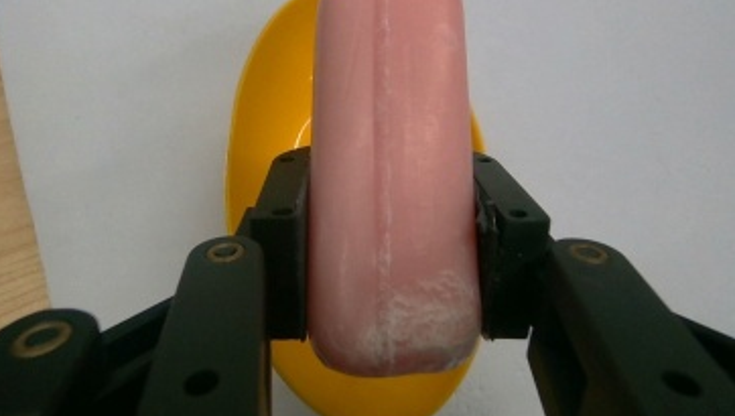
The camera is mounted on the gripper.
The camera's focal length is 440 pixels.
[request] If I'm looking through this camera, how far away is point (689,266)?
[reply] 185 mm
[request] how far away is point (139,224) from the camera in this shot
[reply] 165 mm
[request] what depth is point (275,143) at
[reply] 141 mm
